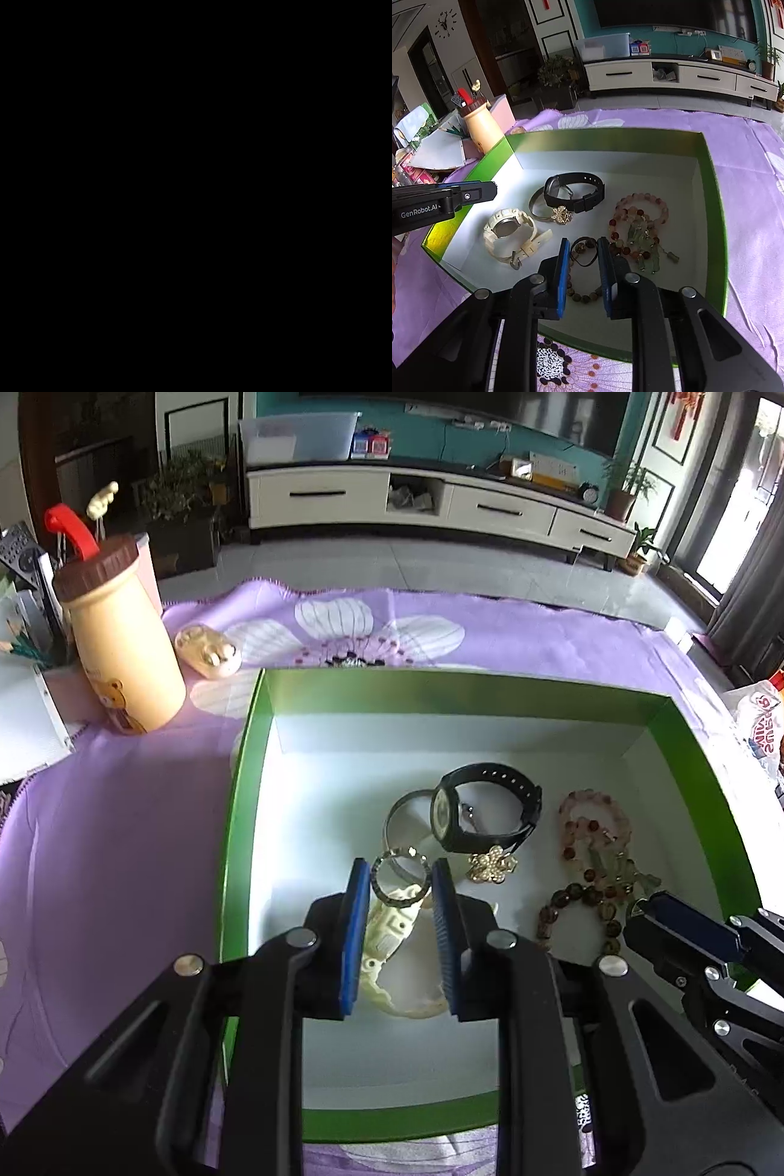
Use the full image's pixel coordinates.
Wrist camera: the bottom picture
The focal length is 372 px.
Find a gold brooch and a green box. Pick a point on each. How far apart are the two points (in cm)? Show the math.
Gold brooch: pixel (493, 866), depth ~ 19.1 cm
Green box: pixel (254, 766), depth ~ 16.4 cm
Gap across the image ~ 12.9 cm
Depth gap = 19.1 - 16.4 = 2.7 cm
Total distance = sqrt(gap across the image**2 + depth gap**2) = sqrt(12.9**2 + 2.7**2) = 13.2 cm
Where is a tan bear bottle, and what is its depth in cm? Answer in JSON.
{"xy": [122, 646], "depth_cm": 17.6}
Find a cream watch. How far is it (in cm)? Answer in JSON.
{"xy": [393, 929], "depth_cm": 14.3}
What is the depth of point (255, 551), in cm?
132.9
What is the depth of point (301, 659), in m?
0.283
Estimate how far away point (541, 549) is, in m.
1.609
